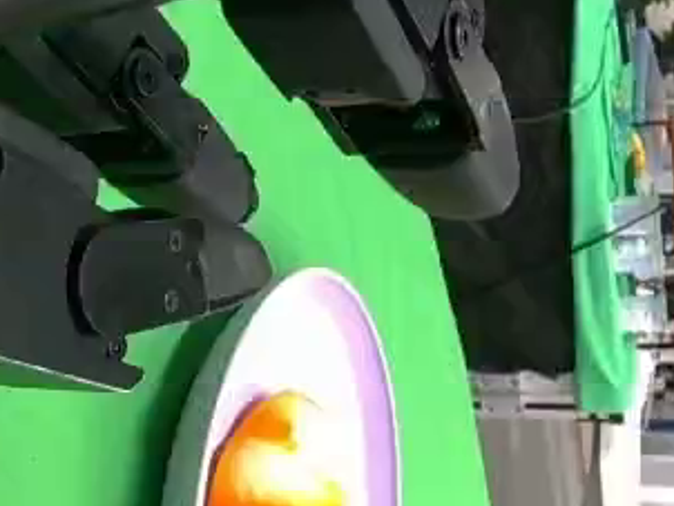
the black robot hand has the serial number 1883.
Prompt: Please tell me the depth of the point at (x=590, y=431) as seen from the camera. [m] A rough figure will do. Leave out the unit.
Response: 1.30

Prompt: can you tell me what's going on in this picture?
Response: black robotic fingers are hovering over a green surface near a white dish with a shiny orange and yellow object in it, with a cluttered area in the background.

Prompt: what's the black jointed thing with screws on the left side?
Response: part of a robot gripper

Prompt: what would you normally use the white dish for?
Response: it's normally used for holding or serving food.

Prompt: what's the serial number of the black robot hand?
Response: 1883

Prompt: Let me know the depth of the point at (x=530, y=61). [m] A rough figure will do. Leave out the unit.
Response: 0.98

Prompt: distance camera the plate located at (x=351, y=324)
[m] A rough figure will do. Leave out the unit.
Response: 0.41

